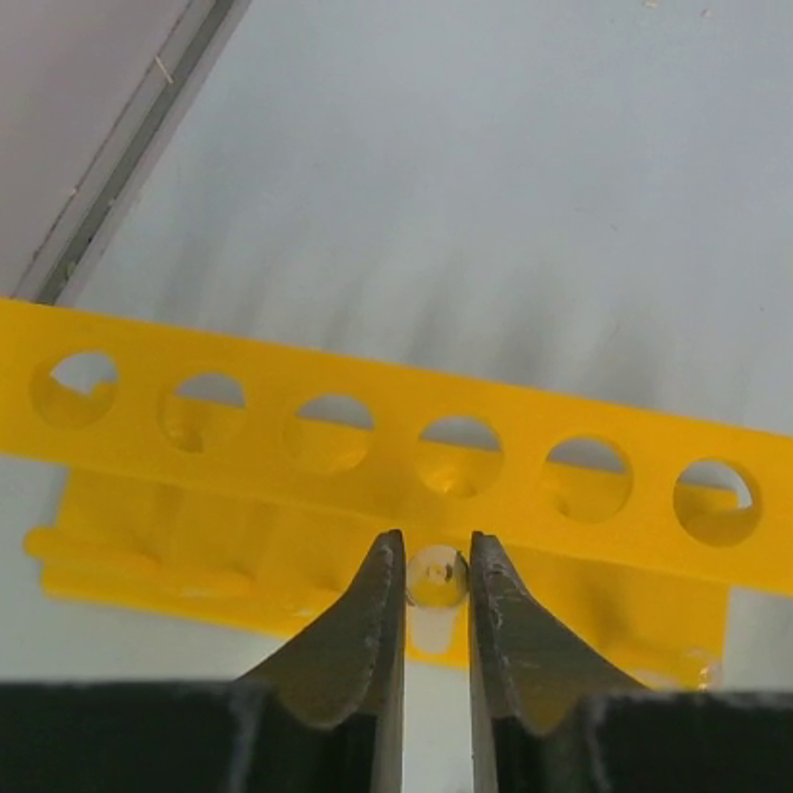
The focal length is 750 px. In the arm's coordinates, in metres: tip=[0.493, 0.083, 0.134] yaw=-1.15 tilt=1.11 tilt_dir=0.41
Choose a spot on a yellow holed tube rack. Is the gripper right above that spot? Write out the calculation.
Yellow holed tube rack: at (310, 466)
Going straight down, the gripper lands at: (442, 556)
Gap right in the picture: about -0.032 m
Gap up in the picture: about 0.025 m
Picture right, in the arm's axes = (cos(yaw), sin(yaw)) = (cos(-1.15), sin(-1.15)) = (0.408, -0.913)
Picture up, in the arm's axes = (-sin(yaw), cos(yaw)) = (0.913, 0.408)
Move = gap right * picture right + gap up * picture up = -0.032 * (0.408, -0.913) + 0.025 * (0.913, 0.408) = (0.010, 0.039) m
Goal = tip + move = (0.493, 0.083) + (0.010, 0.039) = (0.503, 0.122) m
Distance to move = sqrt(0.010^2 + 0.039^2) = 0.040 m
Lined up (within 0.02 m)? 0.040 >= 0.02, so no
